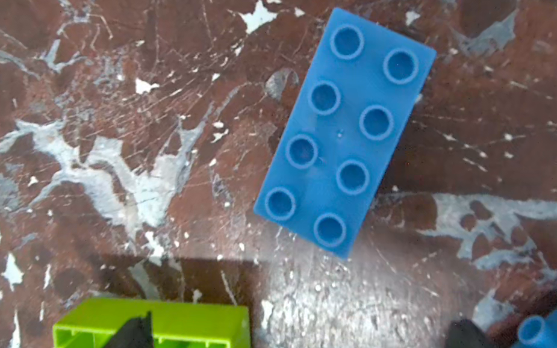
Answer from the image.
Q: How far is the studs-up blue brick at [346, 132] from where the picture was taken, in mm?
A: The camera is 119 millimetres from the studs-up blue brick at [346, 132].
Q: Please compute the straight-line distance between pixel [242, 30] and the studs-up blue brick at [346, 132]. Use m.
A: Roughly 0.052 metres.
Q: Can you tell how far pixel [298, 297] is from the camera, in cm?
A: The camera is 15.3 centimetres from pixel [298, 297].
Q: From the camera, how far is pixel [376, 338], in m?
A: Looks like 0.150 metres.
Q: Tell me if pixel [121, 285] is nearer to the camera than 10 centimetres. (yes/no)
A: no
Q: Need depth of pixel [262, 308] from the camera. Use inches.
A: The depth is 6.2 inches.
